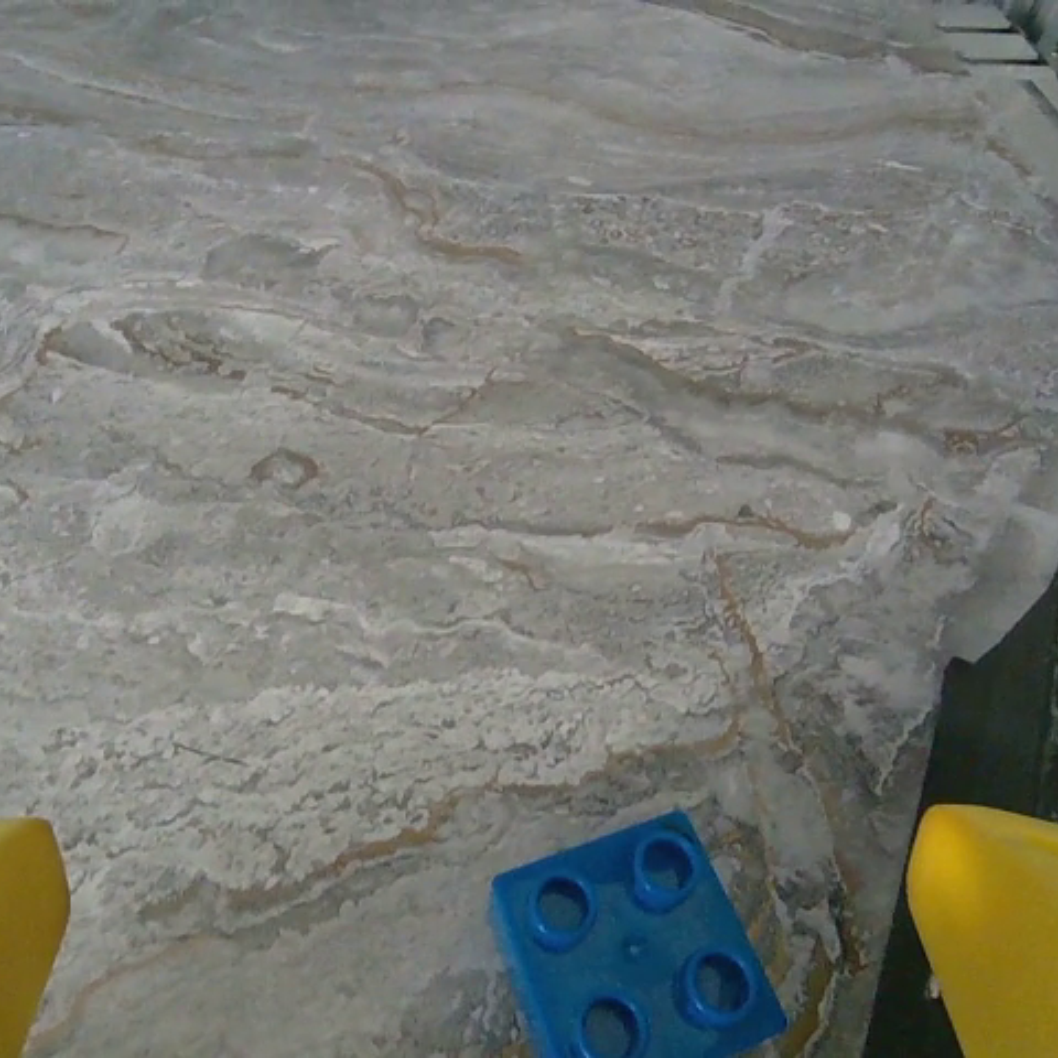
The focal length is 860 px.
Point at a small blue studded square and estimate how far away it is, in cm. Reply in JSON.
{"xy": [631, 957], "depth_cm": 11.6}
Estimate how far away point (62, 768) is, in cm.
15.1
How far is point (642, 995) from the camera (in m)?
0.113
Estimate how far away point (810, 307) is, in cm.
23.5
